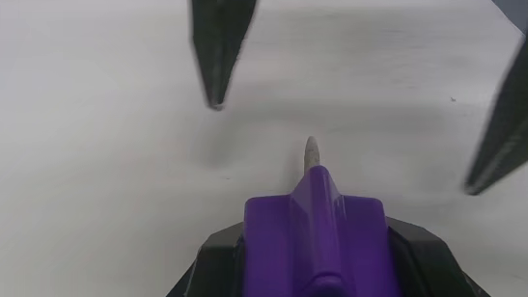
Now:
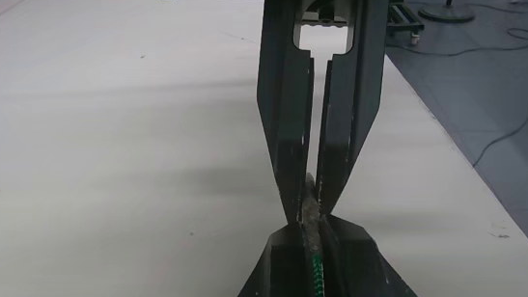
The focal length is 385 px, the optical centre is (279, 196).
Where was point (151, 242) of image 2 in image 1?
[135, 288]
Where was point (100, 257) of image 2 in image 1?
out of view
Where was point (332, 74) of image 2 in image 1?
moved
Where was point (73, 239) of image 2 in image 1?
[10, 273]
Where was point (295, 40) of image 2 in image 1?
moved
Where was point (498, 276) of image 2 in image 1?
out of view
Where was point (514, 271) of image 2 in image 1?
out of view
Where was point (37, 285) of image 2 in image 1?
out of view
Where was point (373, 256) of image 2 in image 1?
on the gripper
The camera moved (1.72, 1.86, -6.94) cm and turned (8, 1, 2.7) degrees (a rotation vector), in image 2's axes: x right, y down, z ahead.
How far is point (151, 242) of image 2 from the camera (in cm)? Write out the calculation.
In image 1: (135, 288)
Lens distortion: small
With the camera's turn undone = (135, 288) rotated by (-8, -1, -2.7) degrees = (126, 355)
Shift in y = 355 − 242 = 113 px
Pixels from centre = 355 − 196 = 159 px
Depth = (focal length × move down − pixels from centre × move ahead) ÷ shift = (385 × 1.86 − 159 × (-6.94)) ÷ 113 = (716.1 − (-1103.46)) ÷ 113 = 1819.56 ÷ 113 = 16.1 cm
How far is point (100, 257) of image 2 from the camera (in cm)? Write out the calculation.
In image 1: out of view, so can't triangulate
Depth ≈ 15.5 cm
